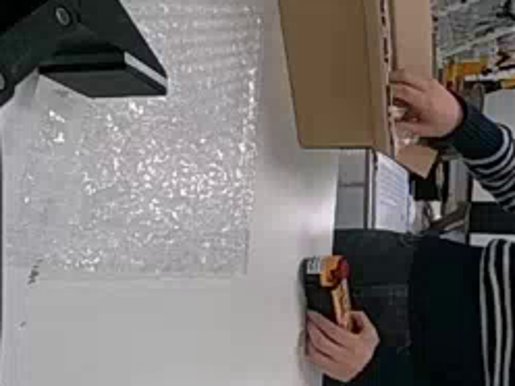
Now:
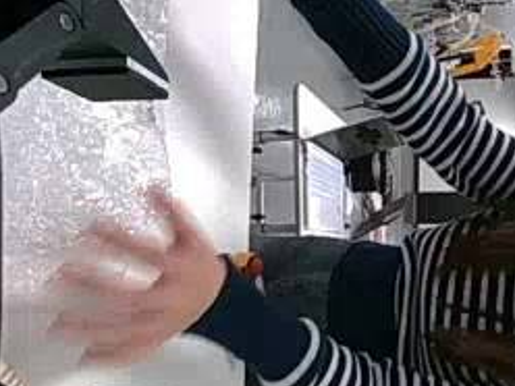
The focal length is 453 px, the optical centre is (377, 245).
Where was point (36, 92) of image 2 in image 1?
[189, 112]
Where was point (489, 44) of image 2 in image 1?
out of view
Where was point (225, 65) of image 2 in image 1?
hidden
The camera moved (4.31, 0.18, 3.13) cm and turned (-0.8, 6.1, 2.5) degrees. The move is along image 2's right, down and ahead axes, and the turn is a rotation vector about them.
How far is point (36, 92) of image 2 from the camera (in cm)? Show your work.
In image 1: (189, 112)
Lens distortion: too large to triangulate
Estimated depth ≈ 30.9 cm
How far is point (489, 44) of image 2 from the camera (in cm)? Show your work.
In image 1: out of view, so can't triangulate
Estimated depth ≈ 572.7 cm
